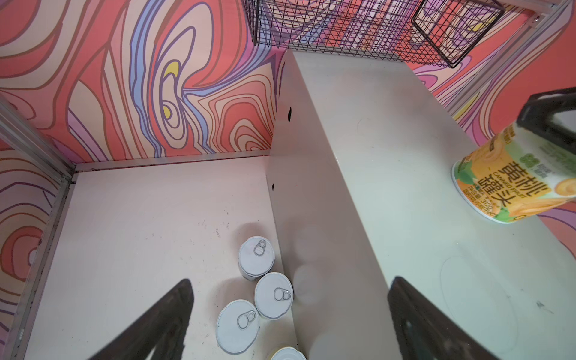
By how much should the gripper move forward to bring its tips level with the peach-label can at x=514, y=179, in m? 0.09 m
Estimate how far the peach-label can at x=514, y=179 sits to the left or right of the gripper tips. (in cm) 19 cm to the right
